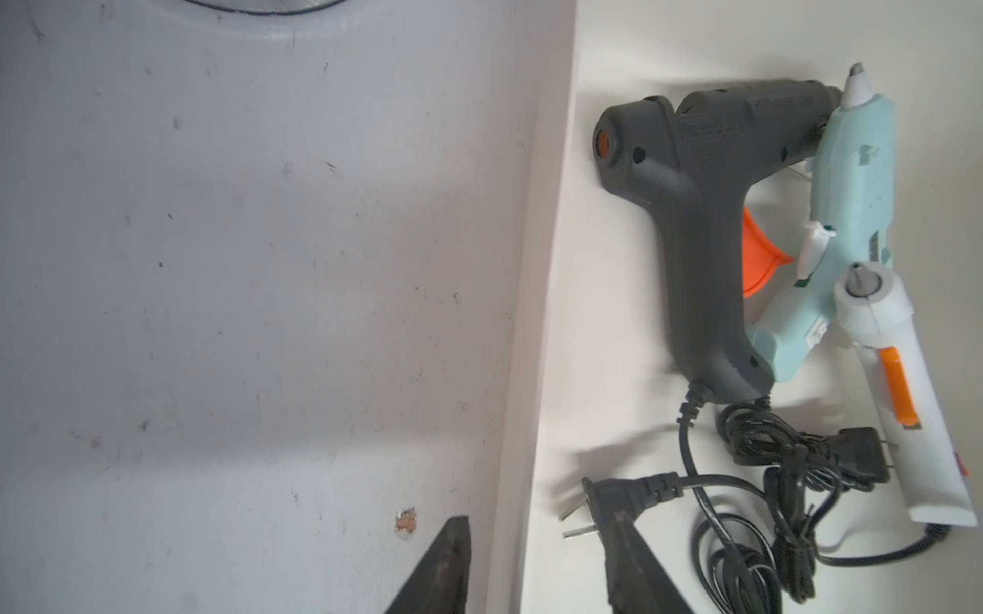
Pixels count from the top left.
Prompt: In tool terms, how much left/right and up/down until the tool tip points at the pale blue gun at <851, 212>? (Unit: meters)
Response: 0.155 right and 0.058 up

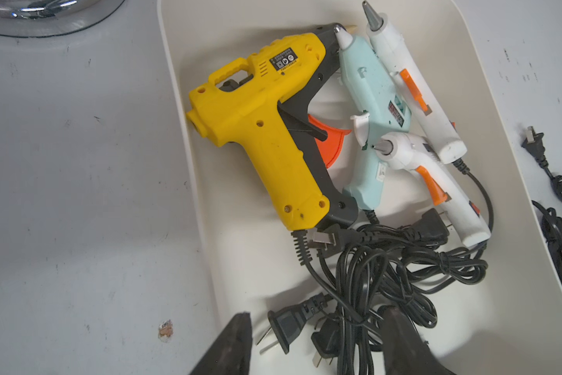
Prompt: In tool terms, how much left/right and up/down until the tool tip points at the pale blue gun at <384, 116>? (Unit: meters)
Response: 0.082 right and 0.016 up

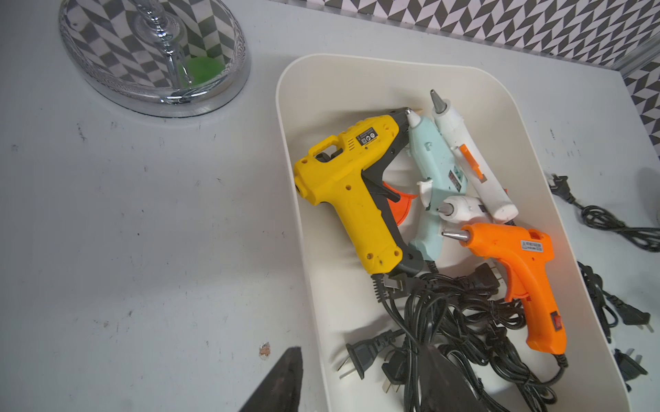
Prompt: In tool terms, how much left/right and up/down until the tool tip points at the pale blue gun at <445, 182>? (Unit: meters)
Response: 0.113 right and 0.004 up

